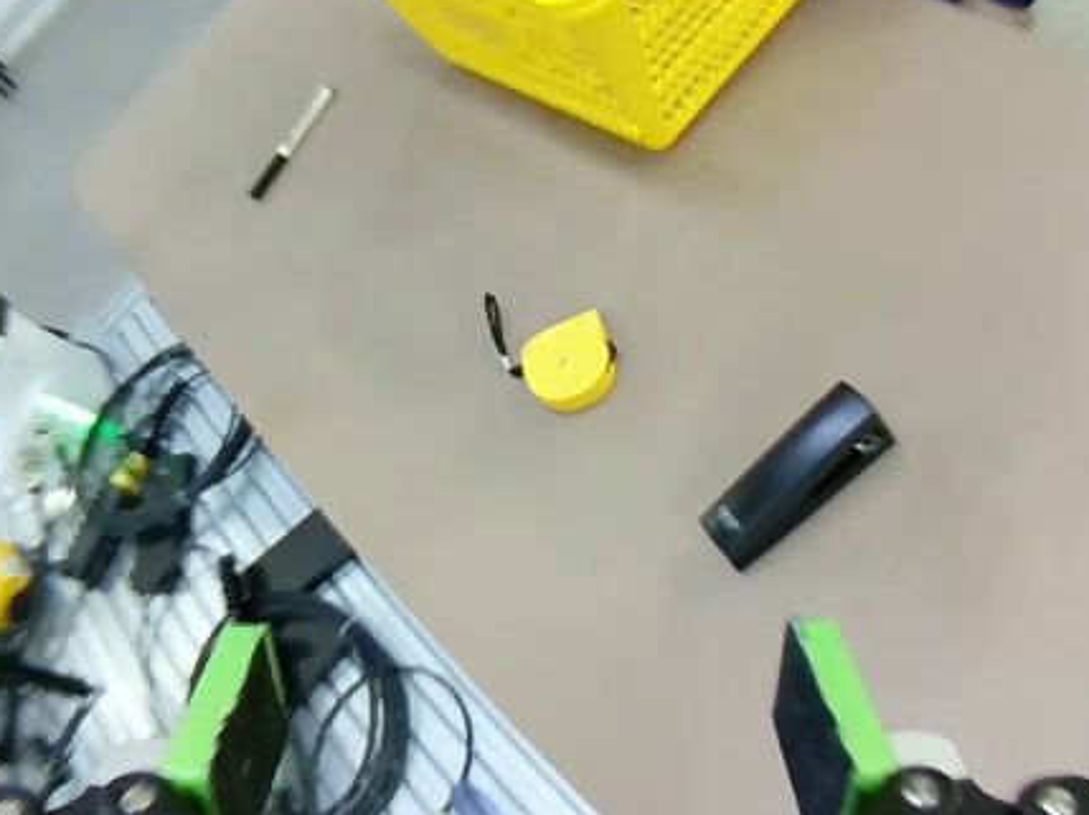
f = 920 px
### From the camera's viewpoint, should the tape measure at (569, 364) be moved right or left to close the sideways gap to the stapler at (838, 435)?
right

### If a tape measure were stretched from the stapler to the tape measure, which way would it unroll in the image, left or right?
left

